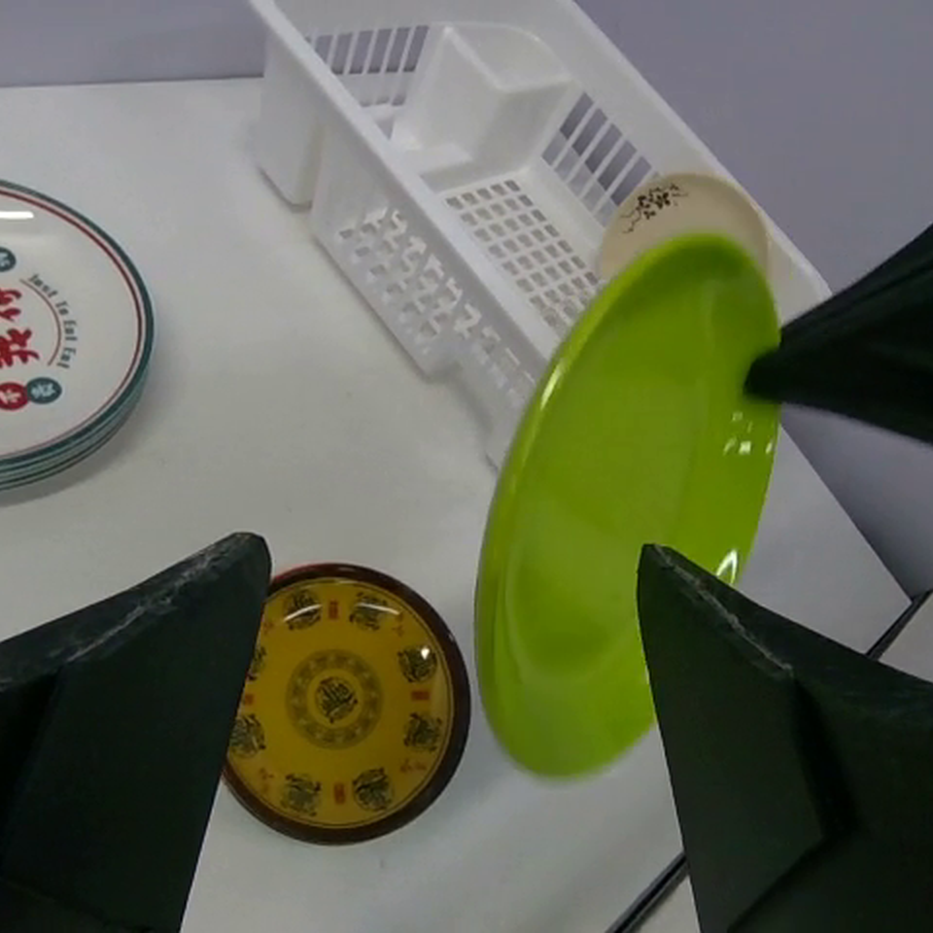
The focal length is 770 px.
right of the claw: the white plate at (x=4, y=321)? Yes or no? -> no
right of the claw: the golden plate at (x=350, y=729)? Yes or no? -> no
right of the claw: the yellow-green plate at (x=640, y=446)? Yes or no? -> yes
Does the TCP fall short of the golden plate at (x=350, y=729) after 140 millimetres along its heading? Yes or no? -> no
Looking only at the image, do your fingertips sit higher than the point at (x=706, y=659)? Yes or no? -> Yes.
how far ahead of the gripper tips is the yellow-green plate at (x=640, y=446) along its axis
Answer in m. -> 0.068 metres more.
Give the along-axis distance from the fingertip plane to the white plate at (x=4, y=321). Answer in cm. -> 25.8 centimetres in the pointing direction.
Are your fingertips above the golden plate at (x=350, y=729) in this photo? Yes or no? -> Yes.
